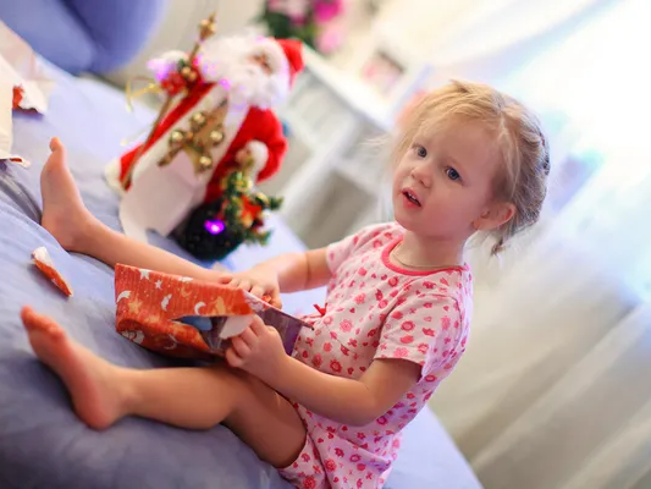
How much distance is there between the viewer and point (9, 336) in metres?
0.56

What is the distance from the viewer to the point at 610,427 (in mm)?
1326

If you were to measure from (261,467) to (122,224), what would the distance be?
20.7 inches

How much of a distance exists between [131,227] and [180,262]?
7.7 inches

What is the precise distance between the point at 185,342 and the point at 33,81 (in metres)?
0.73

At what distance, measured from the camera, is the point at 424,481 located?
1.01 m

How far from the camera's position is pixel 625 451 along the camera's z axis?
127 centimetres

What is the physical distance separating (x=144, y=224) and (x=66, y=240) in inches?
11.6

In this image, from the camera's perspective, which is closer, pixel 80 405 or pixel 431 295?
pixel 80 405

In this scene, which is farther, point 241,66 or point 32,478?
point 241,66

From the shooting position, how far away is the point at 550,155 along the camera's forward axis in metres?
0.87

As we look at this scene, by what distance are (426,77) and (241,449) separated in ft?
5.48

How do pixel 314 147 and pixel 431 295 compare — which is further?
pixel 314 147

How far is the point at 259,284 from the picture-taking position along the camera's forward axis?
88 centimetres

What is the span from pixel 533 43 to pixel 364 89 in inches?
30.3

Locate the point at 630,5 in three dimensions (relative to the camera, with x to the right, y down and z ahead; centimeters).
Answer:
(68, -53, 143)

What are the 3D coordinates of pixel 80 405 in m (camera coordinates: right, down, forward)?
(-0.22, 0.14, 0.56)

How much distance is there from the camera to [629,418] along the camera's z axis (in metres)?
1.30

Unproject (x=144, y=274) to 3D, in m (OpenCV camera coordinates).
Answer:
(-0.21, 0.03, 0.74)

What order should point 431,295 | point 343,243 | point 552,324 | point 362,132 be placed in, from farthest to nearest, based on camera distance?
point 362,132 → point 552,324 → point 343,243 → point 431,295

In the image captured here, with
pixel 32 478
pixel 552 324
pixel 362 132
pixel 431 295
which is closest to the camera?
pixel 32 478

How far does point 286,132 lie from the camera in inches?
82.5

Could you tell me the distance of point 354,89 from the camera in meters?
2.26
